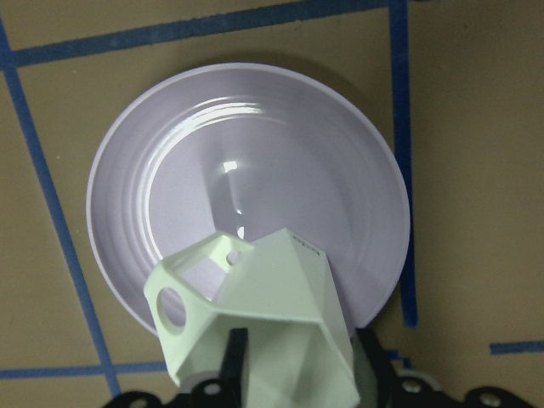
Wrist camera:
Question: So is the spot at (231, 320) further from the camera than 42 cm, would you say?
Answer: No

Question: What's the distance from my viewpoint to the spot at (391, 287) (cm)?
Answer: Approximately 24.2 cm.

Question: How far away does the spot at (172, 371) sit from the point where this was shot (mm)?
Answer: About 186 mm.

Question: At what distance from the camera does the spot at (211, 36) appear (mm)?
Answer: That's 230 mm.

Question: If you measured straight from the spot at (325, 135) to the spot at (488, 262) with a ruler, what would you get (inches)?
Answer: Somewhere around 5.5 in.

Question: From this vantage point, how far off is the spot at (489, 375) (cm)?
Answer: 29.0 cm.

